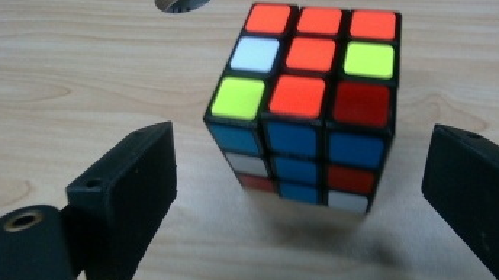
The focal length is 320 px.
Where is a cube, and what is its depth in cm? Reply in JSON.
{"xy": [306, 105], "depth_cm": 9.1}
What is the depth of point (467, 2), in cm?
19.3
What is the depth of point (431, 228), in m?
0.12
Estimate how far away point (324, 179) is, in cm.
11.1
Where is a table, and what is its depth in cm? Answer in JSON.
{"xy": [50, 61], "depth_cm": 21.6}
